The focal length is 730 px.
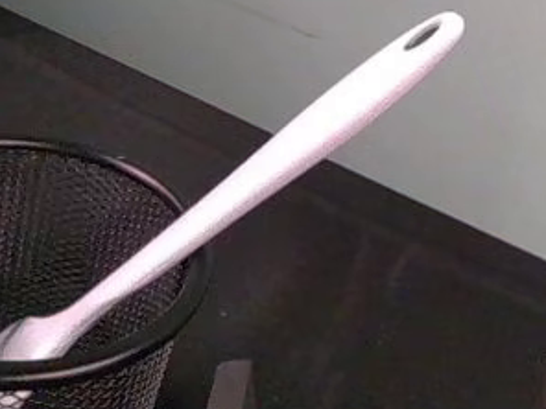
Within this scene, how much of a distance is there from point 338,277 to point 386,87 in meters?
0.20

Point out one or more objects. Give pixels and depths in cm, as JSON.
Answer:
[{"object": "spoon", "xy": [286, 155], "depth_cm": 18.6}]

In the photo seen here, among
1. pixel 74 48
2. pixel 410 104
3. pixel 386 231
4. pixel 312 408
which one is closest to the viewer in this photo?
pixel 312 408

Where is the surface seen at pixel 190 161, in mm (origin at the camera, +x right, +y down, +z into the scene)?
(-45, -25, 410)

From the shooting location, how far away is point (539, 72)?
66.9cm

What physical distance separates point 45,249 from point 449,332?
197 mm

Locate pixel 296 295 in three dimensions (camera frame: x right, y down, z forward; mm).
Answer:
(12, 42, 351)

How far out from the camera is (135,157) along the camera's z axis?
0.40 meters

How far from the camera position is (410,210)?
1.394 feet

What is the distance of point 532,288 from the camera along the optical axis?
39.5cm

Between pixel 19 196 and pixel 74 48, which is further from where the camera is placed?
pixel 74 48

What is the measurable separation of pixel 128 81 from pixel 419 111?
1.217 ft

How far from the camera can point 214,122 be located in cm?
44.5

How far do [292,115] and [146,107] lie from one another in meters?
0.37

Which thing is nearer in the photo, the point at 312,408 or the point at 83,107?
the point at 312,408

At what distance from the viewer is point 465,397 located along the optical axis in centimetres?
32.6

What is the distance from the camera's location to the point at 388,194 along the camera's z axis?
0.43 metres

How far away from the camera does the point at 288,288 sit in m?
0.35
